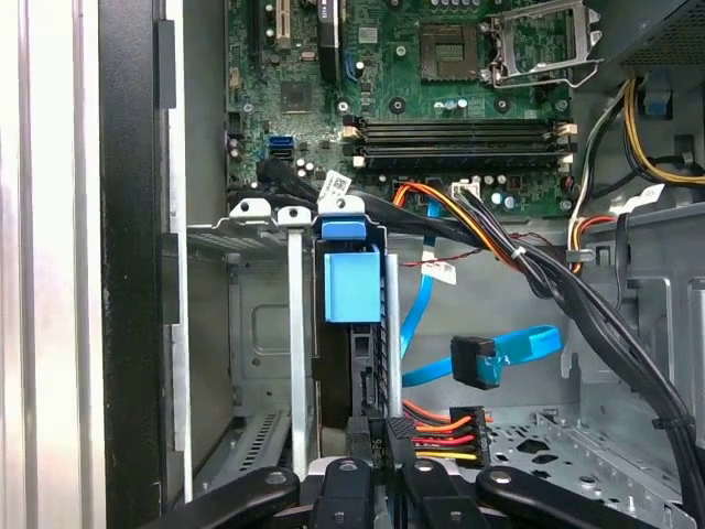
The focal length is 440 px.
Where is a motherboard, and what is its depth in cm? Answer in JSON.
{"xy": [370, 90], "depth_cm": 30.8}
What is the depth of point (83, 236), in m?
0.320
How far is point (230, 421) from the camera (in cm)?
29.1
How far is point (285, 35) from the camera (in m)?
0.291
